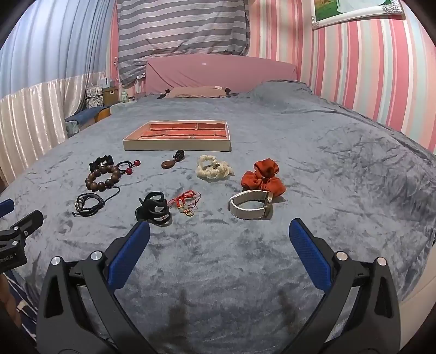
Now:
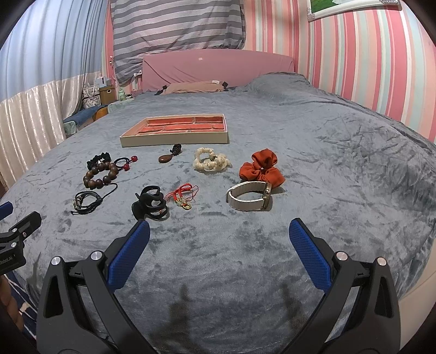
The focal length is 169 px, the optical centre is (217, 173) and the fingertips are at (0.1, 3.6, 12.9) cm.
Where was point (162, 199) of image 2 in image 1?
[165, 205]
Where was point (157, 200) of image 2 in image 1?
[160, 206]
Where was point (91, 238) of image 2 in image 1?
[93, 241]
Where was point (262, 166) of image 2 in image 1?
[264, 175]
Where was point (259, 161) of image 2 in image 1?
[261, 171]
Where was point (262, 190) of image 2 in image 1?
[263, 199]
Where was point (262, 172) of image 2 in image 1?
[264, 181]
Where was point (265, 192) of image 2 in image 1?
[267, 201]
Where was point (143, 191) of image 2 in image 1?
[147, 197]
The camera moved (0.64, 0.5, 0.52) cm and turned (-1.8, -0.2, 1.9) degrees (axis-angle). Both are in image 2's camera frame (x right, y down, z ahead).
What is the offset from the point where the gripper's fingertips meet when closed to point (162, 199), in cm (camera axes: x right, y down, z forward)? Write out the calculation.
Match in image 1: (165, 205)
Lens distortion: small
Corrected for the turn = (165, 205) rotated by (1.8, 0.2, -1.9) degrees = (167, 201)
Shift in x = 167 - 162 = 5 px, too small to triangulate
Depth ≈ 23.4 cm
Right of the camera ≈ -8.0 cm
Down from the camera ≈ 3.8 cm
Offset = (right, down, depth) - fingertips = (-8.0, 3.8, 23.4) - (0.1, 3.6, 12.9) = (-8.1, 0.2, 10.5) cm
Between the fingers? no
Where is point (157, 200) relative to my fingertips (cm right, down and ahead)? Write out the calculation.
Match in image 1: (160, 206)
Lens distortion: small
Corrected for the turn = (160, 206) rotated by (1.8, 0.2, -1.9) degrees = (162, 202)
Shift in x = 162 - 157 = 5 px, too small to triangulate
Depth ≈ 22.7 cm
Right of the camera ≈ -8.5 cm
Down from the camera ≈ 3.8 cm
Offset = (right, down, depth) - fingertips = (-8.5, 3.8, 22.7) - (0.1, 3.6, 12.9) = (-8.6, 0.2, 9.8) cm
Between the fingers? no
